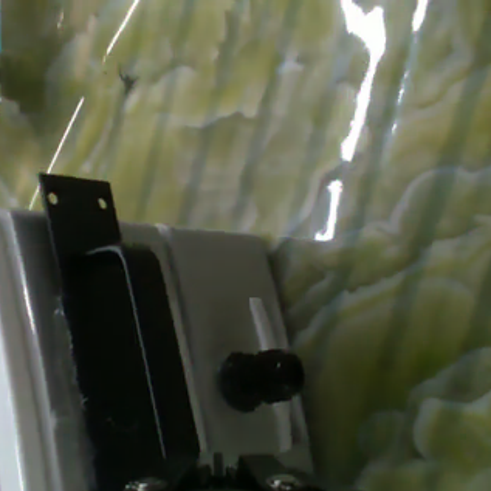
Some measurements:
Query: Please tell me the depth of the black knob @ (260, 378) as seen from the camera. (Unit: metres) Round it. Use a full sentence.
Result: From the lens, the black knob @ (260, 378) is about 0.33 metres away.
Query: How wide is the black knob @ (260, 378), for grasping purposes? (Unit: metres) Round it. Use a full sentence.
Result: The span of the black knob @ (260, 378) from edge to edge is 0.02 metres.
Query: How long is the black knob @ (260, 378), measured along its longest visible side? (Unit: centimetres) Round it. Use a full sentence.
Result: Along its longest axis, the black knob @ (260, 378) measures 4 centimetres.
